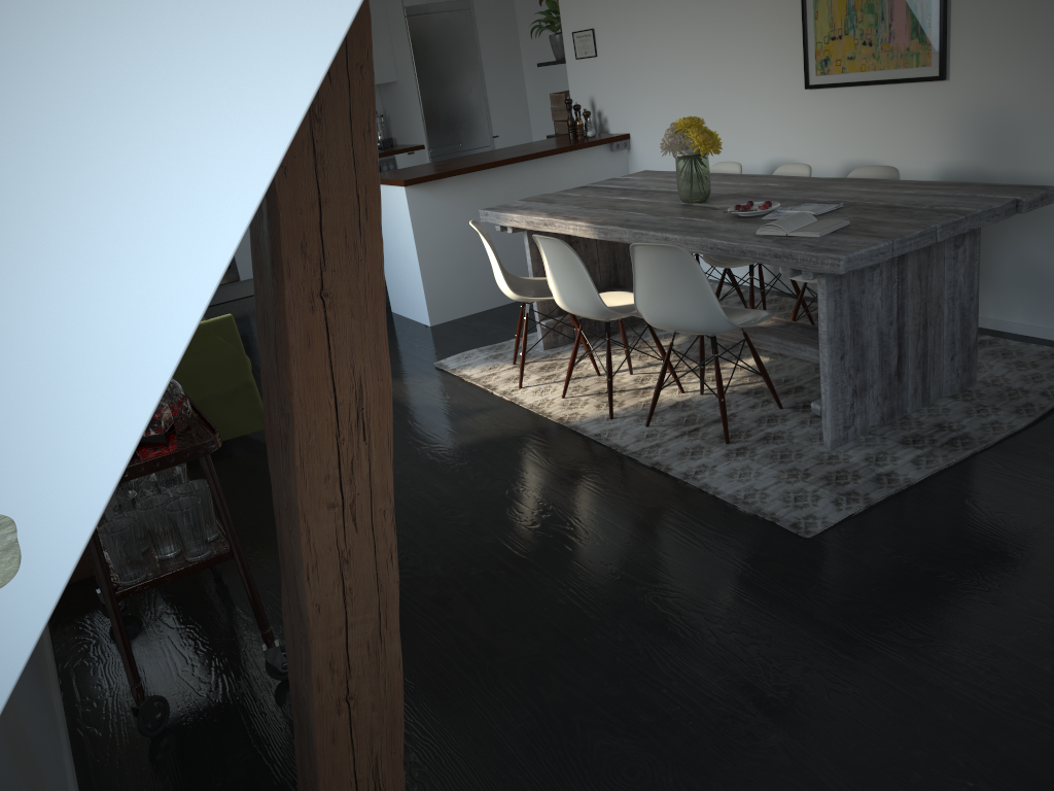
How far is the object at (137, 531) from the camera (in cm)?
244.4
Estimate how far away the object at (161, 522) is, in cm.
238.9
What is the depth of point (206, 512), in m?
2.401
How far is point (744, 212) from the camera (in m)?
3.583
